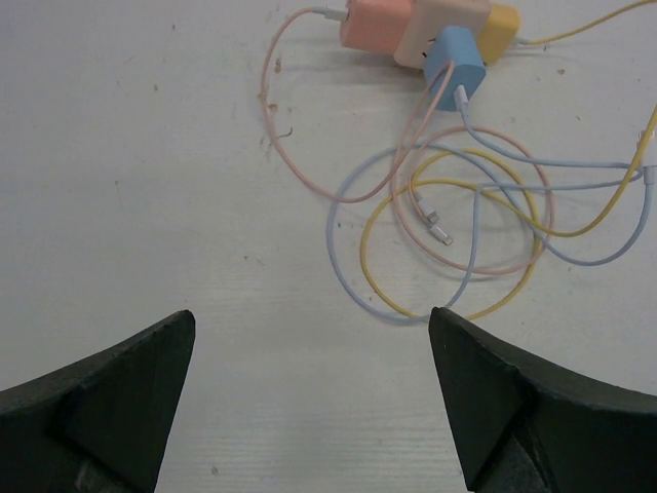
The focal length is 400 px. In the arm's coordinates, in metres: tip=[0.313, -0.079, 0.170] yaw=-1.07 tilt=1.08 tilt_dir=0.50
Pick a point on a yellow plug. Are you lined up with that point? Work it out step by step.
Yellow plug: at (496, 38)
Spot straight below the gripper: (319, 332)
Offset right in the image ≈ 0.143 m
Offset up in the image ≈ 0.234 m
Image right, in the arm's axes = (cos(yaw), sin(yaw)) = (cos(-1.07), sin(-1.07)) = (0.480, -0.877)
Image up, in the arm's axes = (-sin(yaw), cos(yaw)) = (0.877, 0.480)
Move = offset right × image right + offset up × image up = 0.143 × (0.480, -0.877) + 0.234 × (0.877, 0.480) = (0.274, -0.013) m
Goal = tip + move = (0.313, -0.079) + (0.274, -0.013) = (0.587, -0.092) m
Length of the move = √(0.274² + (-0.013)²) = 0.274 m
Lined up (within 0.02 m)? 0.274 ≥ 0.02, so no
